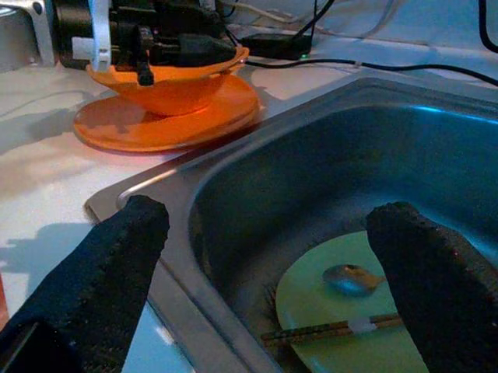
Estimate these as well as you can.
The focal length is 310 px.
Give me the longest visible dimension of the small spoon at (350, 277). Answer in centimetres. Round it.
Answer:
Roughly 6cm
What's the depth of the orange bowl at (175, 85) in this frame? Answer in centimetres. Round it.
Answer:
Roughly 31cm
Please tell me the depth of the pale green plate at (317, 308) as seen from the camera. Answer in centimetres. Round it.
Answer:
Roughly 34cm
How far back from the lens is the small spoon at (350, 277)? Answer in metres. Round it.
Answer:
Roughly 0.35m
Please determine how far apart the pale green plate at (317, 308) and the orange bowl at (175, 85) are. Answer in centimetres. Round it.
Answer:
Roughly 28cm
